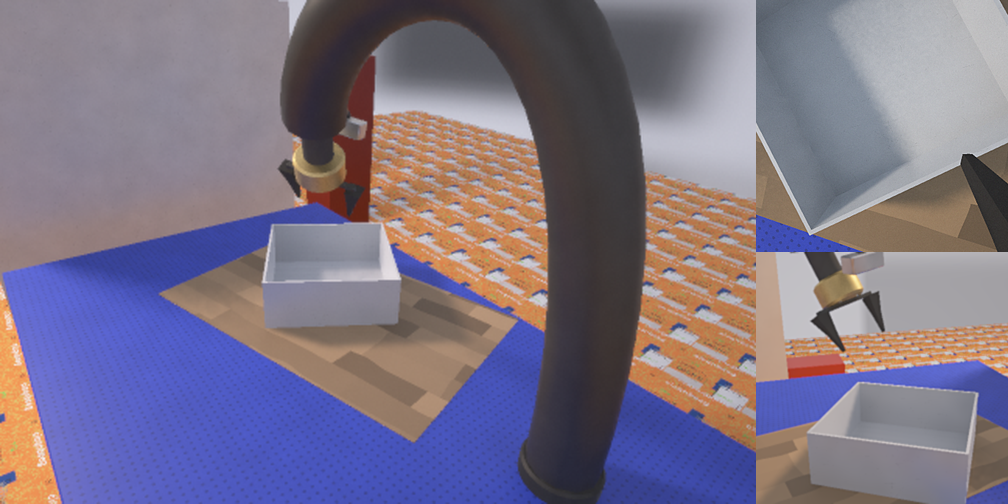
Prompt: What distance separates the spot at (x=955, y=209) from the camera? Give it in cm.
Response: 29.1

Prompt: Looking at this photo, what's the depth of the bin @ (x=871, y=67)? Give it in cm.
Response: 28.2

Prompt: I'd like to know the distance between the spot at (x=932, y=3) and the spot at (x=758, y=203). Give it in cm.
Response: 29.2

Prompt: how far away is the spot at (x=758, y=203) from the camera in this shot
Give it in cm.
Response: 31.1

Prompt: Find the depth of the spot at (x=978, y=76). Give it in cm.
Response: 27.4

